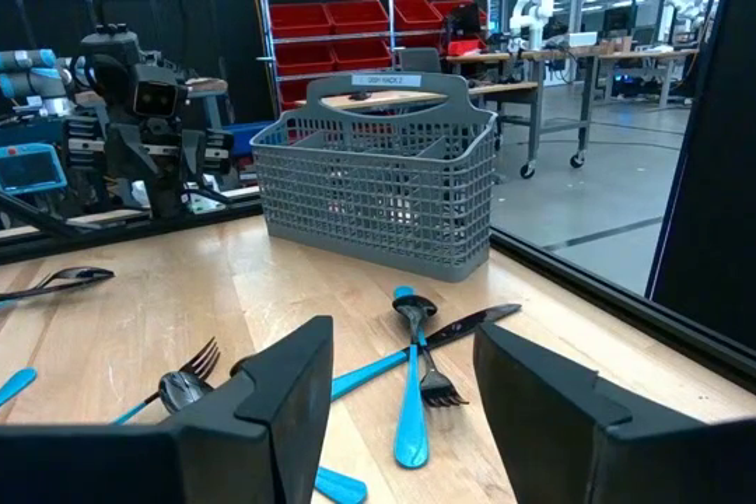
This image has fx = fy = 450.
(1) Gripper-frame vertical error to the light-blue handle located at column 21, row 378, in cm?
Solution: 17.6 centimeters down
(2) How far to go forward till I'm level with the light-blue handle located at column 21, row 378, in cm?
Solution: 22.3 centimeters
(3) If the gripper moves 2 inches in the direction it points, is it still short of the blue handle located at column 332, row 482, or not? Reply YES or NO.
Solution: YES
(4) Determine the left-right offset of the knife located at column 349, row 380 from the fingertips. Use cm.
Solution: 2.3 centimeters to the left
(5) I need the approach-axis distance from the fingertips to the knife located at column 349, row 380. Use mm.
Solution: 195 millimeters
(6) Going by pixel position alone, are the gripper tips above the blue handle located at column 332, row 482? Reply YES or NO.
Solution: YES
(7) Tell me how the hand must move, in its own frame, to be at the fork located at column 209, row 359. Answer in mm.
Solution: 144 millimeters to the left, 161 millimeters down, 233 millimeters forward
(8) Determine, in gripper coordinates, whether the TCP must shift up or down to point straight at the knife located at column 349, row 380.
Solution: Down
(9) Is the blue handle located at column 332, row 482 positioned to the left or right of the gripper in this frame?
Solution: Left
